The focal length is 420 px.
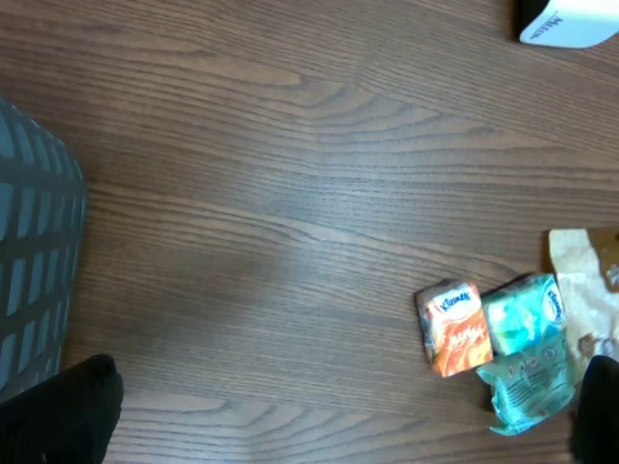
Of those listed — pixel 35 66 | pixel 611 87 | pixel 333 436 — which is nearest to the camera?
pixel 35 66

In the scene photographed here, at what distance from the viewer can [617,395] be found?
0.265 feet

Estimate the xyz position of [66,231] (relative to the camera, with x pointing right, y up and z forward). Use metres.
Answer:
(-0.157, 0.000, 0.279)

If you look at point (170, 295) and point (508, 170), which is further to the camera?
point (508, 170)

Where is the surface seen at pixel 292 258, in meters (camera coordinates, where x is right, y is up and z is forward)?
(-0.015, -0.023, 0.363)

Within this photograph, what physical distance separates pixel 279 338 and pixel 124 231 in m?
0.15

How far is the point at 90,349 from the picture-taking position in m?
0.34

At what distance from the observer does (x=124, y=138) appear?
1.117ft

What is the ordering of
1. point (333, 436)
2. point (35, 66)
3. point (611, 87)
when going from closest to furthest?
point (35, 66) < point (333, 436) < point (611, 87)

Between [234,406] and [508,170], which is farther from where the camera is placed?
[508,170]

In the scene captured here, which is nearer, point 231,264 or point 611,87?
point 231,264

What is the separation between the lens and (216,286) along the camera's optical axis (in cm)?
35.5

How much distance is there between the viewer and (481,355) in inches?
14.29

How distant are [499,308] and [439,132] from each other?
0.17 meters

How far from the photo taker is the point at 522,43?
39.1 cm

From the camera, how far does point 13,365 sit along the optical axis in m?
0.21

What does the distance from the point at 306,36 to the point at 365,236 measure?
18.0 centimetres

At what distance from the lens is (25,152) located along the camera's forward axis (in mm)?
202

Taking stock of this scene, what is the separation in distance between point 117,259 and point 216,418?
156 millimetres

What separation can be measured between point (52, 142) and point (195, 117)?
4.54 inches

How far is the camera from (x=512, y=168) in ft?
1.29

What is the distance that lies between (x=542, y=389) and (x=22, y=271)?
0.41 metres

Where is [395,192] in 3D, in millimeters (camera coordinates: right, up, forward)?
(78, 35, 375)
